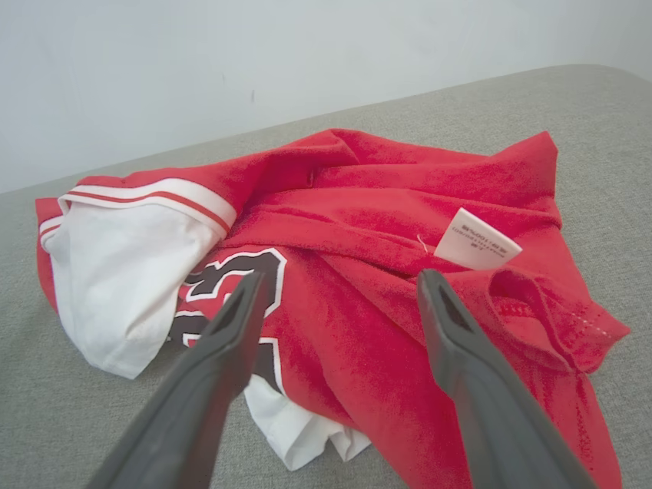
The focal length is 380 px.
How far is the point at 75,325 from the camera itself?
8.59 inches

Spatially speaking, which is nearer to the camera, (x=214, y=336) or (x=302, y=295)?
(x=214, y=336)

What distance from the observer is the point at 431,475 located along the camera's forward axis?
0.445 ft

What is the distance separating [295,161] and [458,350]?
0.629 feet

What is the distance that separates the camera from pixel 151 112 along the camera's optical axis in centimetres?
64.1

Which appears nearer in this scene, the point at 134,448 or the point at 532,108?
the point at 134,448

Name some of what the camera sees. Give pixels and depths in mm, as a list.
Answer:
- garment (362,198): 204 mm

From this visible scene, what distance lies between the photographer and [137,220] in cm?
21.6

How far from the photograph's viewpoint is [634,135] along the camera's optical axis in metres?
0.28

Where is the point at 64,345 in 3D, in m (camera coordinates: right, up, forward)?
(-0.170, -0.066, 0.250)

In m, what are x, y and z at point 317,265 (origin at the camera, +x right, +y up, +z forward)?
(-0.004, -0.010, 0.189)

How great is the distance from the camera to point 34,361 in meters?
0.25

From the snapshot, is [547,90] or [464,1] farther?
[464,1]

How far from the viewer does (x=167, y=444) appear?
0.206 ft

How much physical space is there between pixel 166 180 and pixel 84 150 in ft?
1.87

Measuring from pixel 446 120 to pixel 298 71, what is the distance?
0.32 meters

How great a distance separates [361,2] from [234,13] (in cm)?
17.9

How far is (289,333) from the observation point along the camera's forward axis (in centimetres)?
17.7
